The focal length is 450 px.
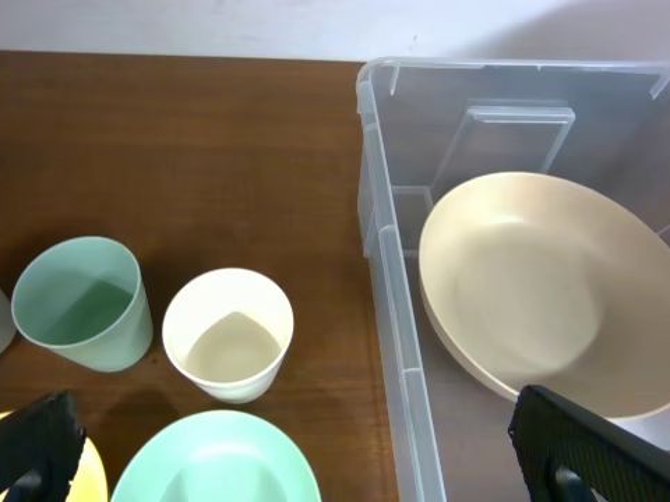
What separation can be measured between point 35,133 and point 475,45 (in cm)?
50.7

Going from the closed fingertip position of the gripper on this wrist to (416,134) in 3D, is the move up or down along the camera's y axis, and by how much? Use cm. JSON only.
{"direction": "up", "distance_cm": 13.2}

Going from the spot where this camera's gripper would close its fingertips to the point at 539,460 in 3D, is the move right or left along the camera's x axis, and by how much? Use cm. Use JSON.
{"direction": "right", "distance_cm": 4.7}

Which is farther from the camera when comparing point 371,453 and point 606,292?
point 606,292

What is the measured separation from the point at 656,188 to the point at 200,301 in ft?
1.242

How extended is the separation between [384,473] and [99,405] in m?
0.207

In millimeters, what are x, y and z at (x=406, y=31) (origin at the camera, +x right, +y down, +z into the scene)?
(83, -256, 534)

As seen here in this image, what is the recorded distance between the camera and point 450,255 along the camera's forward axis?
0.367 m

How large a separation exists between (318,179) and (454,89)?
0.505 feet

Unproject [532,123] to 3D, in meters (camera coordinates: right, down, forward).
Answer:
(0.160, -0.104, 0.381)

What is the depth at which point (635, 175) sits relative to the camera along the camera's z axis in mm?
414

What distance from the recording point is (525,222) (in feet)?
1.316

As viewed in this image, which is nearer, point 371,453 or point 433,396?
point 371,453

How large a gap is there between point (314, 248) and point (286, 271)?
0.111ft

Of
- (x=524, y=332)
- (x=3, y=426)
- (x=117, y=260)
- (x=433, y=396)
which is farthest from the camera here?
(x=524, y=332)

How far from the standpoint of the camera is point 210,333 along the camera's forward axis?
33.3cm

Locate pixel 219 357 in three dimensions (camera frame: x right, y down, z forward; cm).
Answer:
(-8.8, 8.1, 33.7)

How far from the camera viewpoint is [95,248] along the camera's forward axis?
0.294 meters

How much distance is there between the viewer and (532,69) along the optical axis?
0.346 metres

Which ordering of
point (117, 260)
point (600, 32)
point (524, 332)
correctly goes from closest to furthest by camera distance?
point (117, 260) < point (524, 332) < point (600, 32)

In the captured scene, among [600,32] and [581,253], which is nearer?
[581,253]

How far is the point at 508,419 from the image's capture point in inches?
13.45

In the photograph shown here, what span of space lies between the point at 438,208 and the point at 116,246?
9.09 inches

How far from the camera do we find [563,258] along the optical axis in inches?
15.76

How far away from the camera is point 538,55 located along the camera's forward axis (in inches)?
22.36

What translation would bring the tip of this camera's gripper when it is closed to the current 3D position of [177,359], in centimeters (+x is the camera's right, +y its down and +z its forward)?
(-8.8, 3.2, 17.6)

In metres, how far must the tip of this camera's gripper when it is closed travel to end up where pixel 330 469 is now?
0.244
